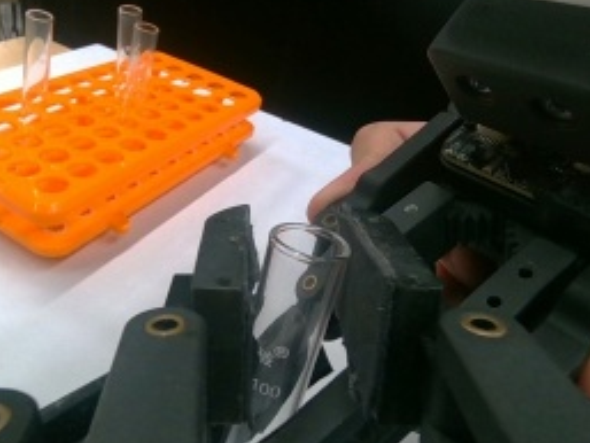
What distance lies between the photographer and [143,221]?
33.4cm

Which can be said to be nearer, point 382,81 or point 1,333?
point 1,333

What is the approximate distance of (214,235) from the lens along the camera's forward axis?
95mm

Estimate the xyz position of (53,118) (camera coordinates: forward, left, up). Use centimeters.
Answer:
(31.8, 16.1, 6.9)

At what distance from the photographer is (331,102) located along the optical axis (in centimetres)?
110.9

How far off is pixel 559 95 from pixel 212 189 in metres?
0.31

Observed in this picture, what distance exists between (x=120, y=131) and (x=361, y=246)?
27.7 cm

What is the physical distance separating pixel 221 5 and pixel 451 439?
122.4 centimetres

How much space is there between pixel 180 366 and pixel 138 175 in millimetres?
261

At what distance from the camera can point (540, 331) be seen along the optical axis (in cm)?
10.5

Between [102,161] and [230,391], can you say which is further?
[102,161]

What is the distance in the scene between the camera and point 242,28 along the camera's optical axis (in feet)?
3.79

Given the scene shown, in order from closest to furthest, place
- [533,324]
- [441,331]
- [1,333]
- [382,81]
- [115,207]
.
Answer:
[441,331]
[533,324]
[1,333]
[115,207]
[382,81]

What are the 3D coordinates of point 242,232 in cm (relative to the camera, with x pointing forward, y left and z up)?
(9.6, 1.1, -0.2)

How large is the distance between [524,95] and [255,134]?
38.7cm

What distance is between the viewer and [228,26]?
1.17 metres

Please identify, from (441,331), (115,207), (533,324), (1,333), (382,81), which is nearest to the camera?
(441,331)

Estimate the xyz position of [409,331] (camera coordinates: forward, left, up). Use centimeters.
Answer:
(7.7, -1.7, -1.7)

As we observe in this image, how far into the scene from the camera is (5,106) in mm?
323

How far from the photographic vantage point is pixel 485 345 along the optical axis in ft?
0.22

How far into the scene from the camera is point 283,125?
20.04 inches
